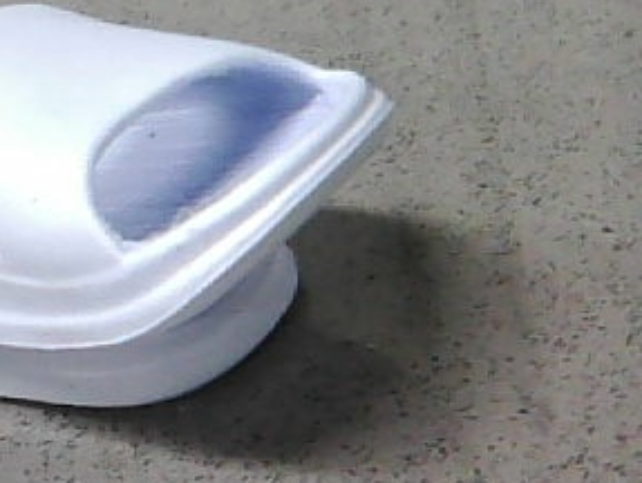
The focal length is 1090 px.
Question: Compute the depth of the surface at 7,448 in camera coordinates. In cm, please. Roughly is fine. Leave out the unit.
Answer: 32

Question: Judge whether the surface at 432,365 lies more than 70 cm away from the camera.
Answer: no

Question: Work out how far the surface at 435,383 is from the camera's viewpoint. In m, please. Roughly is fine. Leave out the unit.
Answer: 0.29

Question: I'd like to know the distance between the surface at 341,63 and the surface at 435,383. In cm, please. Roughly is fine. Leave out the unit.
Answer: 19

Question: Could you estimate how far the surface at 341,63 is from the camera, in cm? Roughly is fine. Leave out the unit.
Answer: 44

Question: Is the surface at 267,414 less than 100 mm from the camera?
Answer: no

